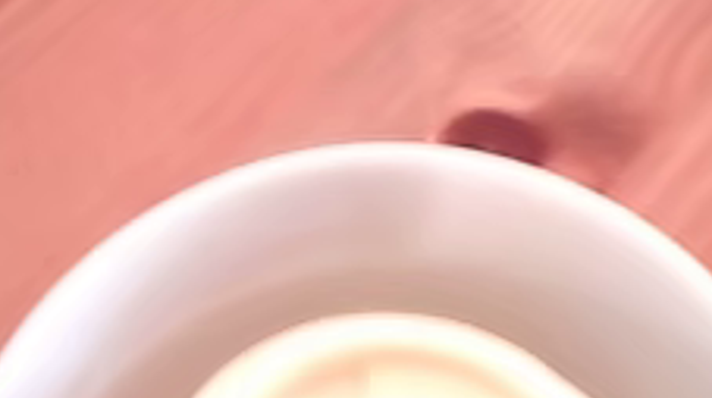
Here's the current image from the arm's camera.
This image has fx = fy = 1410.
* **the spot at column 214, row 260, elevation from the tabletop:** 7.4 cm
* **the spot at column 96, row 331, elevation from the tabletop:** 7.4 cm
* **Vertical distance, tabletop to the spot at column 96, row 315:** 7.6 cm
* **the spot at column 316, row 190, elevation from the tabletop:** 8.0 cm
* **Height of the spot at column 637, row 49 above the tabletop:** 0.0 cm
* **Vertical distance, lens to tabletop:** 20.7 cm
